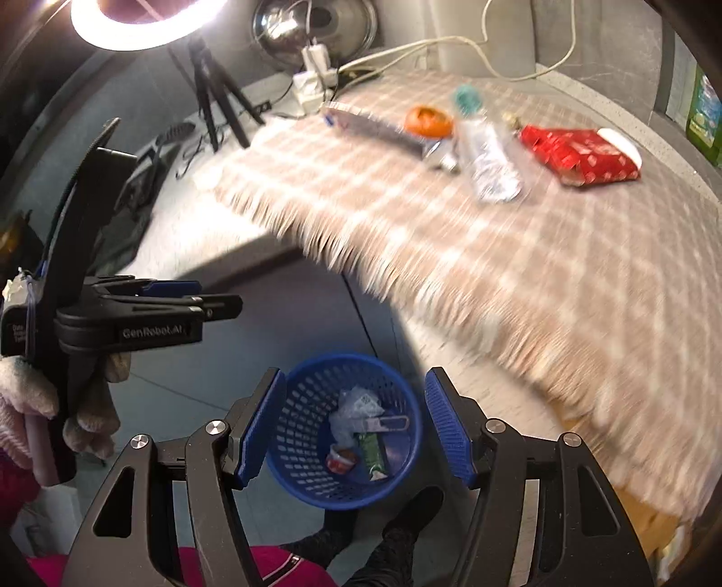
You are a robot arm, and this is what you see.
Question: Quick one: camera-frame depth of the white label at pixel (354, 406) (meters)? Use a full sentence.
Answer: The distance from the camera to the white label at pixel (354, 406) is 0.551 m.

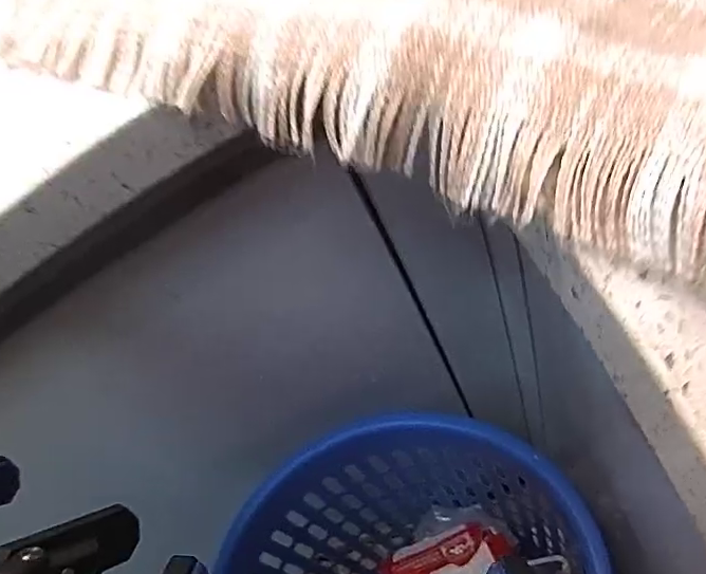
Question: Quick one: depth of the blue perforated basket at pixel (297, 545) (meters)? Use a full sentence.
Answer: The distance from the camera to the blue perforated basket at pixel (297, 545) is 0.438 m.

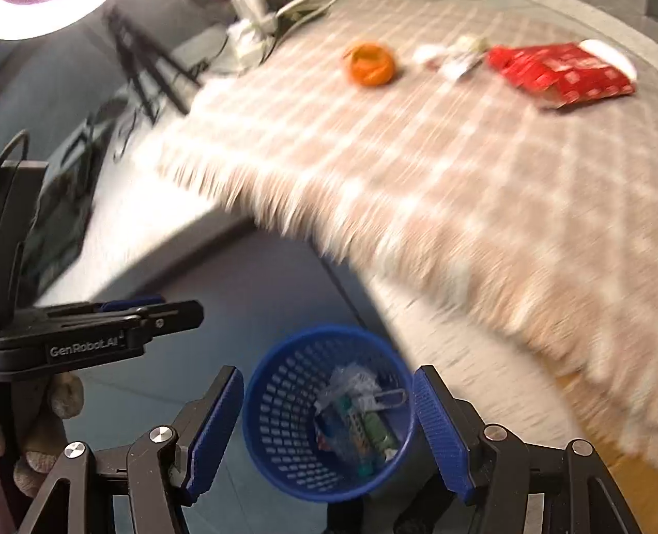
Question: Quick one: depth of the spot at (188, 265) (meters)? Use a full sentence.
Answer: The distance from the camera to the spot at (188, 265) is 0.313 m.

